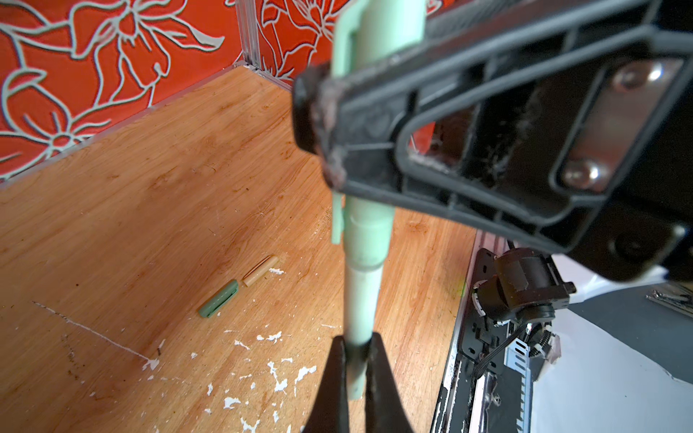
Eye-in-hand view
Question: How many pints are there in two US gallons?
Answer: There are 16 US pints in two US gallons.

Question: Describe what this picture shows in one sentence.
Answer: A black gripper holds a pale green pen-like object upright over a worn wooden surface, with two small cylindrical pieces lying nearby and a floral-patterned panel behind.

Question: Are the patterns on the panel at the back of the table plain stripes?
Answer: No, the panel is decorated with flowers and leaves rather than plain stripes.

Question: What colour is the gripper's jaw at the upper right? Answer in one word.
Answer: Black

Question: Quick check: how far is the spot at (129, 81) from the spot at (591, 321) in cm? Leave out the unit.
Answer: 98.7

